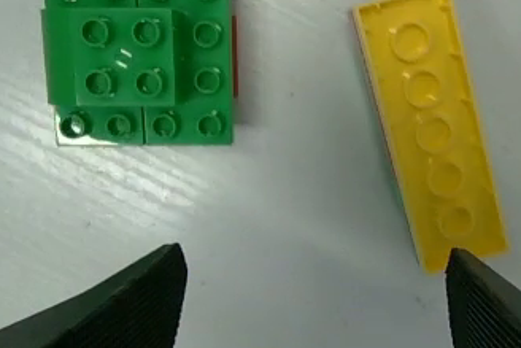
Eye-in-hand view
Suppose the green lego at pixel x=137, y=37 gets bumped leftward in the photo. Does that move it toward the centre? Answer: no
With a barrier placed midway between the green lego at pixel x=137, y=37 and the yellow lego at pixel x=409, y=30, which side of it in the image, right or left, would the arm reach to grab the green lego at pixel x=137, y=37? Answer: left
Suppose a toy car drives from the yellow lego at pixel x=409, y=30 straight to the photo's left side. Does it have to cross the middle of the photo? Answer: yes
